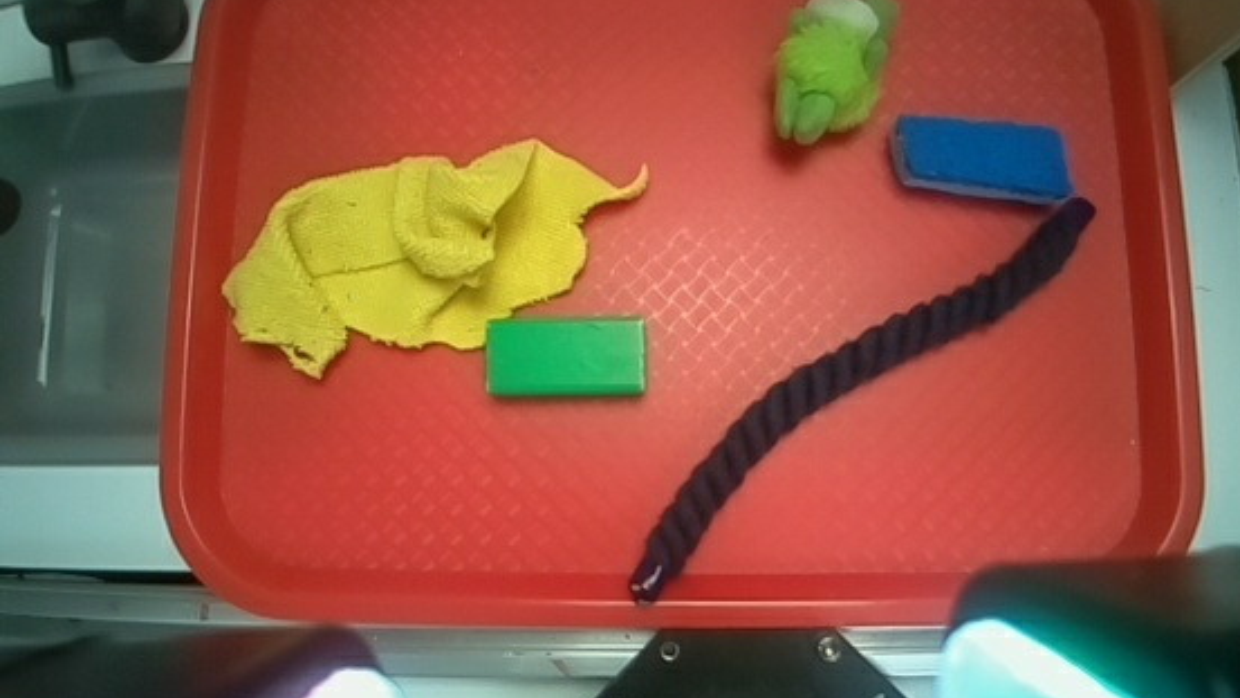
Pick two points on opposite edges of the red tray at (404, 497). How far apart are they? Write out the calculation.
Actual size ≈ 40.1 cm
Edges: (176, 262), (1182, 262)
Size in the image = 1182 − 176 = 1006 px
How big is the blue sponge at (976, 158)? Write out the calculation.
Actual size ≈ 7.2 cm
Edges: (890, 149), (1069, 169)
Size in the image = √((1069 − 890)² + (169 − 149)²) = 180 px
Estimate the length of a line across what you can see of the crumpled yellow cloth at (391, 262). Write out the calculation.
Actual size ≈ 14.2 cm
Edges: (222, 293), (582, 229)
Size in the image = √((582 − 222)² + (293 − 229)²) = 366 px
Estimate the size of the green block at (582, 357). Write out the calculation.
Actual size ≈ 6.2 cm
Edges: (485, 357), (646, 357)
Size in the image = 646 − 485 = 161 px
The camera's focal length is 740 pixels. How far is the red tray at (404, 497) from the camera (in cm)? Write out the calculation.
Depth = focal length × actual size / size in the image = 740 × 40.1 / 1006 = 29.5 cm
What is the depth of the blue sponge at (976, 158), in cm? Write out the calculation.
Depth = focal length × actual size / size in the image = 740 × 7.2 / 180 = 29.6 cm
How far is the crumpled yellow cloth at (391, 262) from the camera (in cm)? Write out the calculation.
Depth = focal length × actual size / size in the image = 740 × 14.2 / 366 = 28.7 cm
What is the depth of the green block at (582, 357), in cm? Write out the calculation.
Depth = focal length × actual size / size in the image = 740 × 6.2 / 161 = 28.5 cm
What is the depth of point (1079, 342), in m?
0.293
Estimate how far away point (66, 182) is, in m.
0.306
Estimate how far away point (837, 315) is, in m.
0.294
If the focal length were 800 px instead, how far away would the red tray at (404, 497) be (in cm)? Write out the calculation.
Depth = focal length × actual size / size in the image = 800 × 40.1 / 1006 = 31.9 cm
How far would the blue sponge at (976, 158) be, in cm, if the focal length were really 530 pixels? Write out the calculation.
Depth = focal length × actual size / size in the image = 530 × 7.2 / 180 = 21.2 cm
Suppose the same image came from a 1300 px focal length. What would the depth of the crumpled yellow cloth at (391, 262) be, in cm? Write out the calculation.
Depth = focal length × actual size / size in the image = 1300 × 14.2 / 366 = 50.4 cm
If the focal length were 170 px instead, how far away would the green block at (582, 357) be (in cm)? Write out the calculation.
Depth = focal length × actual size / size in the image = 170 × 6.2 / 161 = 6.5 cm
